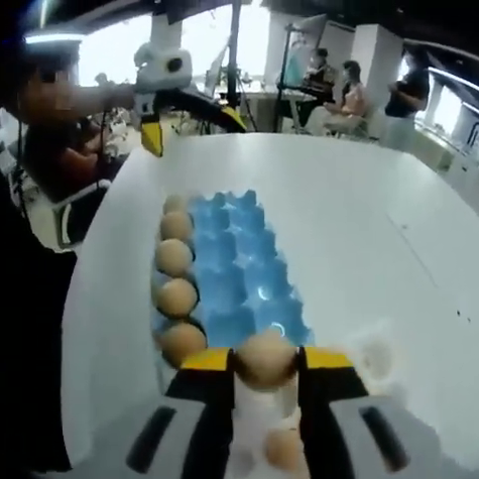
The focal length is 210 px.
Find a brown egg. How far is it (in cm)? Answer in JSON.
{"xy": [267, 355], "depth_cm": 9.6}
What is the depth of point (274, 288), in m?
0.22
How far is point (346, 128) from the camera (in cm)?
184.9
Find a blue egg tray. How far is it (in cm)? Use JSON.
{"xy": [238, 271], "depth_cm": 21.3}
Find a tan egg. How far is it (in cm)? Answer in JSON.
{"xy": [175, 222], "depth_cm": 22.8}
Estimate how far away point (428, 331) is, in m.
0.21
